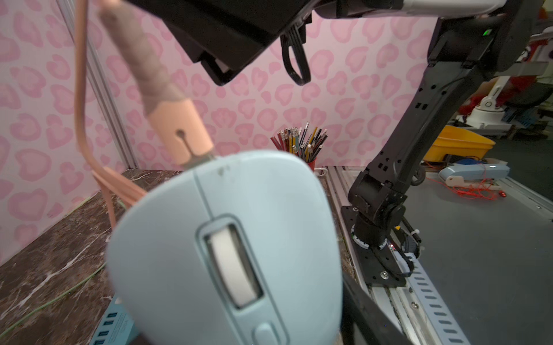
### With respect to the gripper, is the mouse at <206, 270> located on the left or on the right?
left

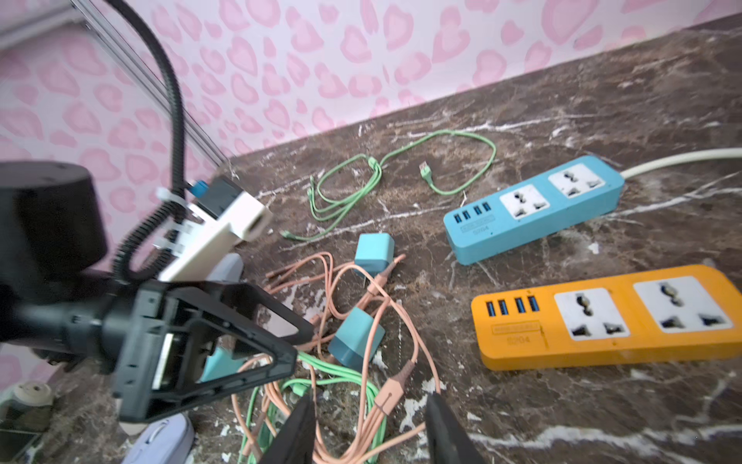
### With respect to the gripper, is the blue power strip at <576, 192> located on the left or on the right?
right

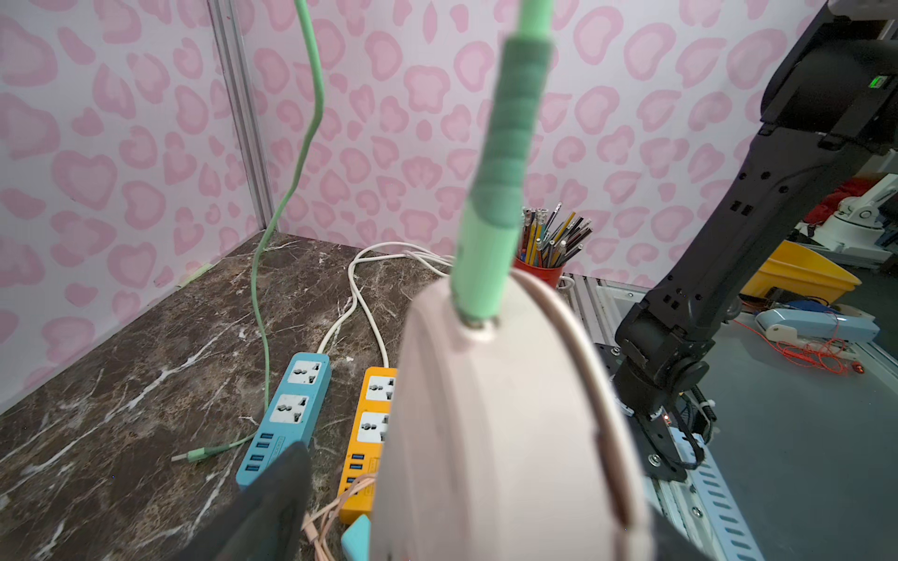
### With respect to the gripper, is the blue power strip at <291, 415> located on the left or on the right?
left

